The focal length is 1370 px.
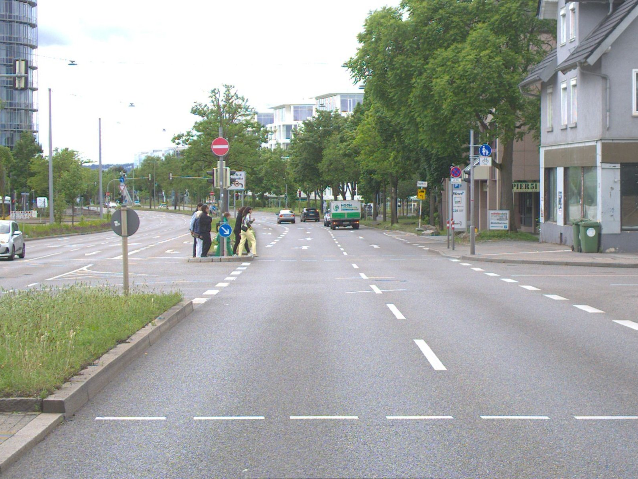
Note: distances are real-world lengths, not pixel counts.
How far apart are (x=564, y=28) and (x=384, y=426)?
52703mm

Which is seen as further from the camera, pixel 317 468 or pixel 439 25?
pixel 439 25

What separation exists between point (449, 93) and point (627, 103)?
16.1 metres

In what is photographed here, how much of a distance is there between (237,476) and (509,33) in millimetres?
53363

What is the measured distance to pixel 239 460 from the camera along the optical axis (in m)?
8.48

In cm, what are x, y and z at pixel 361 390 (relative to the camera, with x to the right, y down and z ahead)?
(36, 127, 1163)

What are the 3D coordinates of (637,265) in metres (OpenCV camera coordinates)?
(8.64, 0.71, 37.01)

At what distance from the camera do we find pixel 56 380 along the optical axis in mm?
10420

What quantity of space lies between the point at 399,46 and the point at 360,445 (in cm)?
5292

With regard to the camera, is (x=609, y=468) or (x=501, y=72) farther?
(x=501, y=72)

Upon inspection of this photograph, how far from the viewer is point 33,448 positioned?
28.0ft

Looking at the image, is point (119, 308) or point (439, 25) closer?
point (119, 308)

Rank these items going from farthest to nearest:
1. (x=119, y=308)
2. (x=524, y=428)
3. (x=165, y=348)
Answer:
(x=119, y=308)
(x=165, y=348)
(x=524, y=428)

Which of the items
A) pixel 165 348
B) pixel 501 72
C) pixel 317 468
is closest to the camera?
pixel 317 468

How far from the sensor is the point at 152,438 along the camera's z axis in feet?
30.4

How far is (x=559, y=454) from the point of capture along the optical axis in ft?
28.7

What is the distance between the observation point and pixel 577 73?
4686 cm

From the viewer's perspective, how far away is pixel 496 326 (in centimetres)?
1849

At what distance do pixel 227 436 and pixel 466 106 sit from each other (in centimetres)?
5095

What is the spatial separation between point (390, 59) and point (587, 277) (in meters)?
31.6

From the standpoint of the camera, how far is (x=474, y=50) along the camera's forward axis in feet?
194

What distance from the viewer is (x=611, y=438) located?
9289mm

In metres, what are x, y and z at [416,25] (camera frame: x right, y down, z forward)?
(4.31, -9.41, 60.47)
